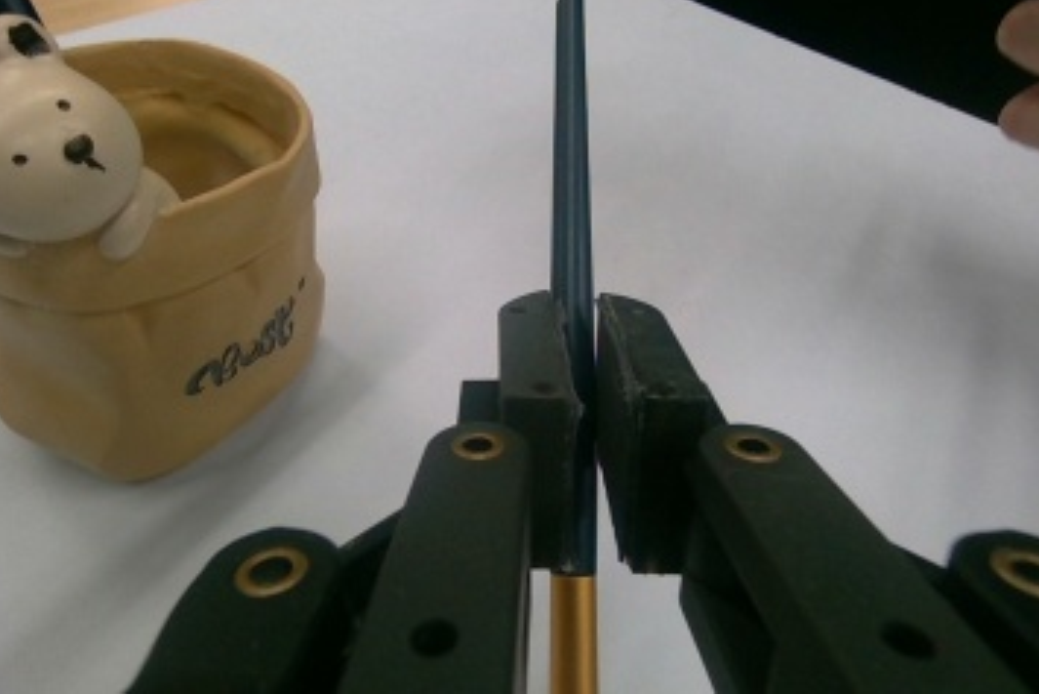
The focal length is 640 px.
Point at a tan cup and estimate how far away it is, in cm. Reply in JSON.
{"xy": [139, 349], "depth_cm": 13.0}
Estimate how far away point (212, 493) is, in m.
0.163
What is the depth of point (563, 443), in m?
0.078
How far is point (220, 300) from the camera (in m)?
0.137
